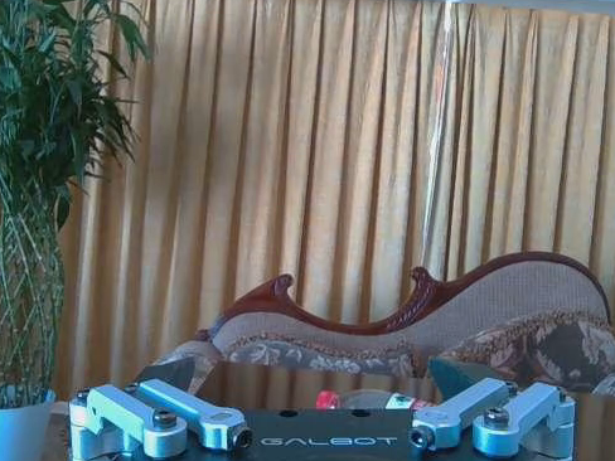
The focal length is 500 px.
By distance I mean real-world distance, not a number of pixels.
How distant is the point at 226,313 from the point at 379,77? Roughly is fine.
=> approximately 148 centimetres
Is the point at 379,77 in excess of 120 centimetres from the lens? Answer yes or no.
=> yes
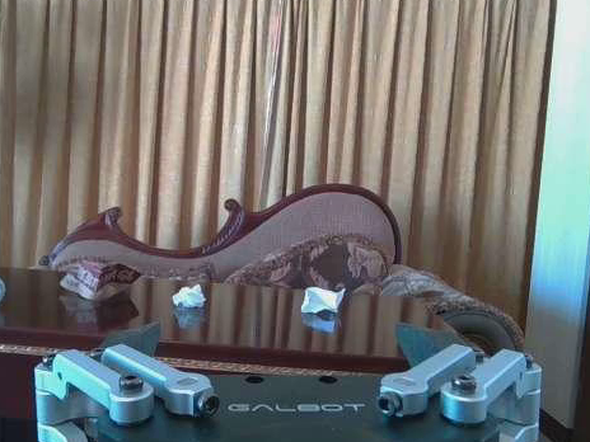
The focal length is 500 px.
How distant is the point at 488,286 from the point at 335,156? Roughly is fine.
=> approximately 120 centimetres
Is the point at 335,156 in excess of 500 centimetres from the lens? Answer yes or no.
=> no
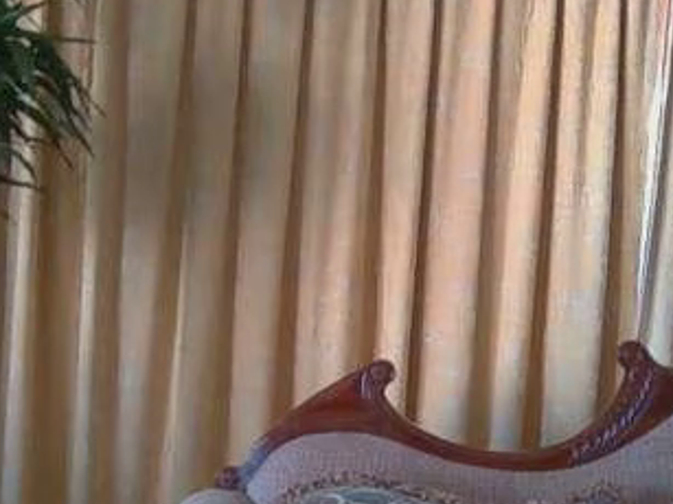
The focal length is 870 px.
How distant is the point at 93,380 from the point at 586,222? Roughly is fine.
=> approximately 146 centimetres
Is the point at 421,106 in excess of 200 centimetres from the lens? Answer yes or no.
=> yes
